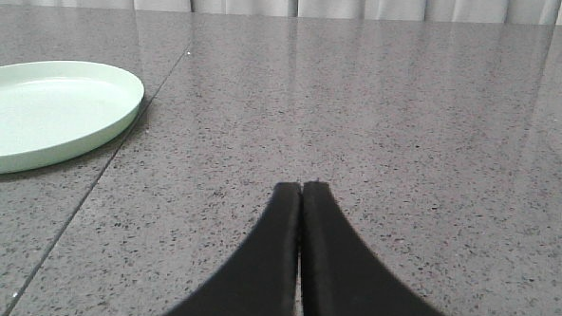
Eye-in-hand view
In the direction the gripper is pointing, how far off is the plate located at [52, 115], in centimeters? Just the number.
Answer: 27
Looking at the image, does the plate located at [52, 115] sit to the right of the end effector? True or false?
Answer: false
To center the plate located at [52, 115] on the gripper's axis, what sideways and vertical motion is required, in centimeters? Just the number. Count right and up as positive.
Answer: [-21, -9]
